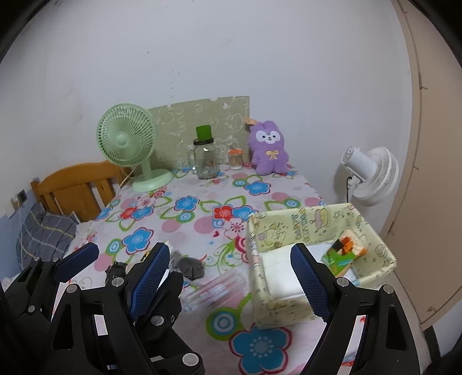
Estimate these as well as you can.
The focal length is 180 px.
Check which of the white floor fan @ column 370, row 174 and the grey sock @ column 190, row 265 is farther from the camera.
the white floor fan
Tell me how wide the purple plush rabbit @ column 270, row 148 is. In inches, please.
4.9 inches
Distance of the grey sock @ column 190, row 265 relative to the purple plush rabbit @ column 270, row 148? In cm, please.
48.9 centimeters
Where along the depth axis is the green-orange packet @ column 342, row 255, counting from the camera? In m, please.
0.228 meters
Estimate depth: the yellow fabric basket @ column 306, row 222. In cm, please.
28.2 centimeters
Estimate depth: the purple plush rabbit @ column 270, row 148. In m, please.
0.607 meters
